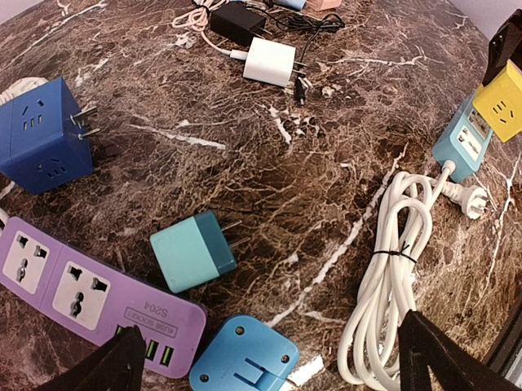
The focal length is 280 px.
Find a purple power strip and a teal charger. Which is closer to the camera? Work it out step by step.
Purple power strip: pixel (73, 285), depth ≈ 14.1 cm
Teal charger: pixel (190, 252), depth ≈ 16.4 cm
Compare the depths: 14.1 < 16.4
Closer: purple power strip
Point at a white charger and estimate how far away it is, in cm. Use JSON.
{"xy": [268, 61], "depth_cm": 22.8}
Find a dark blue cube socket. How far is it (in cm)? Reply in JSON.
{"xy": [37, 133], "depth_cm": 14.0}
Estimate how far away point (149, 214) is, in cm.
19.5
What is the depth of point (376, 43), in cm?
31.1
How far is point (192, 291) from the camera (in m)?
0.182
